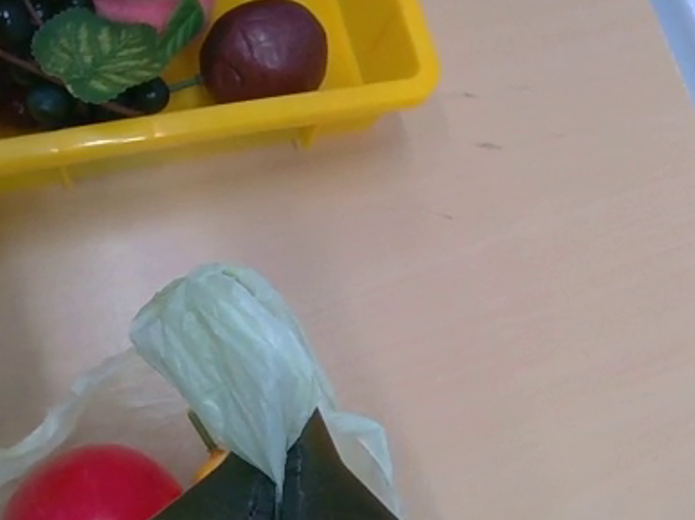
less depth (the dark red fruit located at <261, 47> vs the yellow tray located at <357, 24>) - the dark red fruit
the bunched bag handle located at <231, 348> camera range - 12.5 cm
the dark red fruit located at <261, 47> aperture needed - 6.2 cm
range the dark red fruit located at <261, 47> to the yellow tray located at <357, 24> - 8.1 cm
